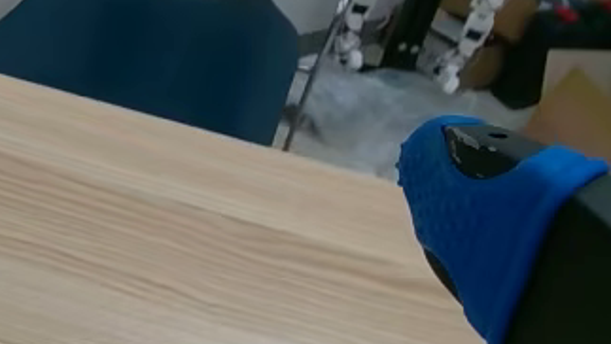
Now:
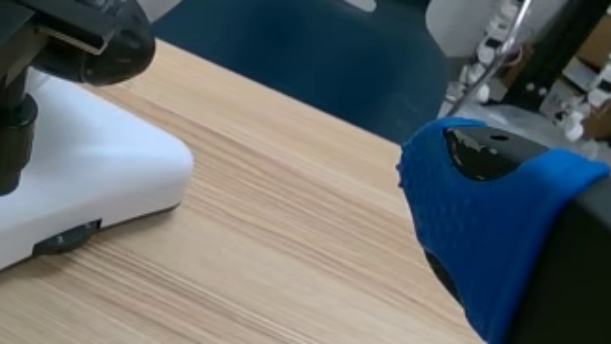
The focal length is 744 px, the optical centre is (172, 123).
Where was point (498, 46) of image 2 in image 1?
[364, 11]
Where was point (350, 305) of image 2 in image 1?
[84, 303]
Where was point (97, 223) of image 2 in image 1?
out of view
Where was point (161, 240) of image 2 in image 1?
out of view
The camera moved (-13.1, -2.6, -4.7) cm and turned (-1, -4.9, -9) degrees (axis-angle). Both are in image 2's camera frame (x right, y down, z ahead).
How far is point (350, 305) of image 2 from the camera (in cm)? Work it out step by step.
Match in image 1: (84, 303)
Lens distortion: small
Corrected for the turn = (84, 303) rotated by (1, 4.9, 9) degrees = (122, 277)
Parallax in x = 122 - 350 = -228 px
Pixels from centre = 122 - 172 = -50 px
Depth = (focal length · move right - pixels from centre · move ahead) / parallax = (744 · (-13.1) - (-50) · (-4.7)) / (-228) = (-9746.4 - 235) / (-228) = -9981.4 / (-228) = 43.8 cm
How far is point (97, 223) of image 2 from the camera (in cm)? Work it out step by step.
Match in image 1: out of view, so can't triangulate
Estimated depth ≈ 41.4 cm
